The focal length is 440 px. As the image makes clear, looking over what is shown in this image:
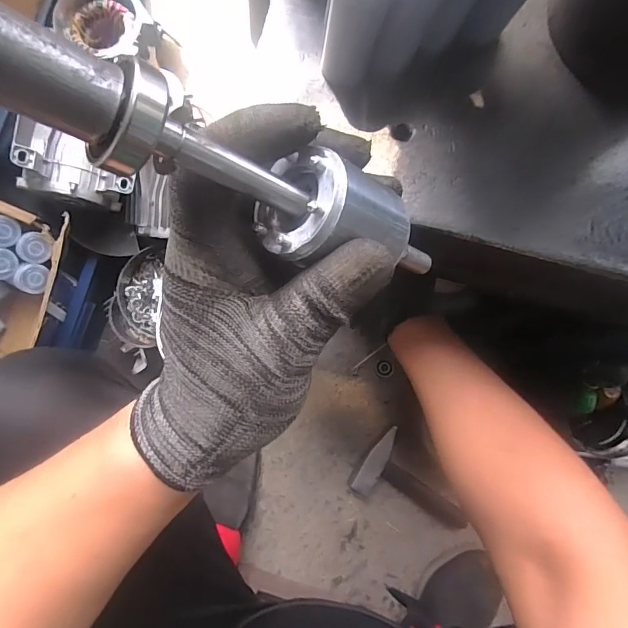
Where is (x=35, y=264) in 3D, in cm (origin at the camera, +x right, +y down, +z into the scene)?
(-32.7, -5.8, 48.8)

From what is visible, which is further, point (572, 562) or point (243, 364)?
point (572, 562)

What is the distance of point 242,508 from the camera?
655 mm

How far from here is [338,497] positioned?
728mm

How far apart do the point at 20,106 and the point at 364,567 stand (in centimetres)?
79.3

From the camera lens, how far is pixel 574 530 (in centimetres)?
29.2

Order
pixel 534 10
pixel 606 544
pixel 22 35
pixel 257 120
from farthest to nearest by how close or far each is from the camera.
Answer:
pixel 534 10 → pixel 606 544 → pixel 257 120 → pixel 22 35

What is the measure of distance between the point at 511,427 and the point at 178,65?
2.556ft

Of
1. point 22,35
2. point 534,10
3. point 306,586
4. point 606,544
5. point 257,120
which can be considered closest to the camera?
point 22,35

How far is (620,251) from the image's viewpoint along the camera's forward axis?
1.077 ft

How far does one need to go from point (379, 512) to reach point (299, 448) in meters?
0.165

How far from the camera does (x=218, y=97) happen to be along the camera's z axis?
31.09 inches

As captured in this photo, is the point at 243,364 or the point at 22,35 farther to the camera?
the point at 243,364

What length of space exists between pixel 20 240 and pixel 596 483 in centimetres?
58.9

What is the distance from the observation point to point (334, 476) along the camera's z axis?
0.733 metres

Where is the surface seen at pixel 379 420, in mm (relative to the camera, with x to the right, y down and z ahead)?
(104, 177, 745)

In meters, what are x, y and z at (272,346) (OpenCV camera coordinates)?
(-0.017, 0.012, 0.166)

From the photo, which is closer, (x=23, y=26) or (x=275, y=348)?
(x=23, y=26)

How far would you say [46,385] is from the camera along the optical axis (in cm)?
27.2

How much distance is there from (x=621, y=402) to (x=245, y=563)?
583 mm

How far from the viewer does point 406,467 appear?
0.731m

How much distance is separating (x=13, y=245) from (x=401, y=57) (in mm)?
452

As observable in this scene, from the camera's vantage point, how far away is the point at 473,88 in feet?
1.072
